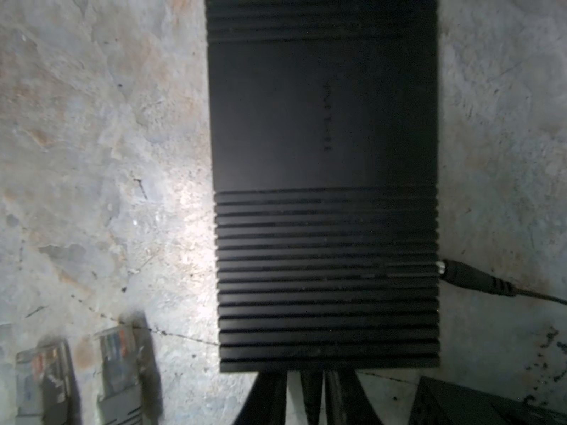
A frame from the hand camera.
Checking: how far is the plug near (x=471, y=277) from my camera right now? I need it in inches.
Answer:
3.3 inches
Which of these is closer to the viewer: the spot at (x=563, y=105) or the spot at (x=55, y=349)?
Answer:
the spot at (x=563, y=105)
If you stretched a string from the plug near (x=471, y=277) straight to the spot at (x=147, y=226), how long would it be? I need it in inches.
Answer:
5.0 inches
